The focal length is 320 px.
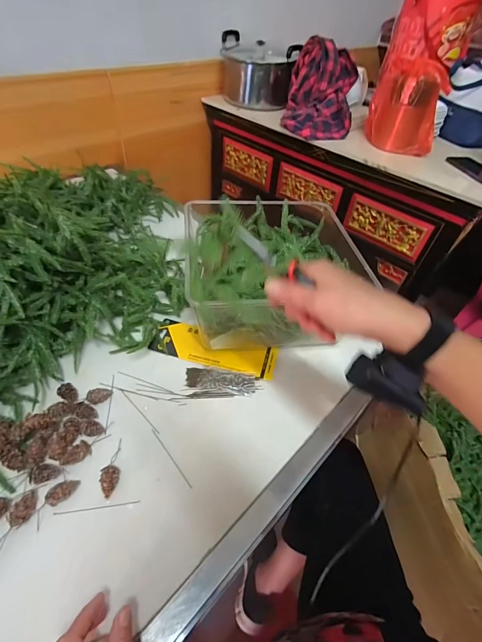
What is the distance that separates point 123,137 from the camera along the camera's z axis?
1045 mm

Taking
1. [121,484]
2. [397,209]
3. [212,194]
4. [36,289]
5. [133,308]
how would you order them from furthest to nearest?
[212,194] → [397,209] → [133,308] → [36,289] → [121,484]

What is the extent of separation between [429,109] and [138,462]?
1.058m

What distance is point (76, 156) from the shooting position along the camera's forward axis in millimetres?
980

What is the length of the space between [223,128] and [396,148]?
2.039 feet

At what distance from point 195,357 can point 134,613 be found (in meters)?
0.331

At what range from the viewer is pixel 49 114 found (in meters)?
0.909

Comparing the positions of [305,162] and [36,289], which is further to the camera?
[305,162]

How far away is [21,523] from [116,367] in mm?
232

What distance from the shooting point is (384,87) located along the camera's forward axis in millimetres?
859

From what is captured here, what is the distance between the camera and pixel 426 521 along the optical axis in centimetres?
70.2

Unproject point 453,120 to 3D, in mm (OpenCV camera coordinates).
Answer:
(652, -615, 966)

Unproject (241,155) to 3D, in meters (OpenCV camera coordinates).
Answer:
(0.002, -0.628, 1.199)

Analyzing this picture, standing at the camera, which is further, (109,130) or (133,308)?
(109,130)

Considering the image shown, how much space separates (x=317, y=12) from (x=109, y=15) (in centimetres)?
101.8

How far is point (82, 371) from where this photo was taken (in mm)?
518

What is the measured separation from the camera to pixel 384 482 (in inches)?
32.43

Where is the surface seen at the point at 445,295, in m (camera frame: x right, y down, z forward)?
(1.234, -0.157, 1.902)

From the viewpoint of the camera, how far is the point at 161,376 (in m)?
0.526

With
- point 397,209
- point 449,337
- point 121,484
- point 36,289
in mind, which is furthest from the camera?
point 397,209

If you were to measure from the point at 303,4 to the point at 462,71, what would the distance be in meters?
1.023

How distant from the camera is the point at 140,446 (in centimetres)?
44.4

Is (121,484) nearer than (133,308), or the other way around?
(121,484)
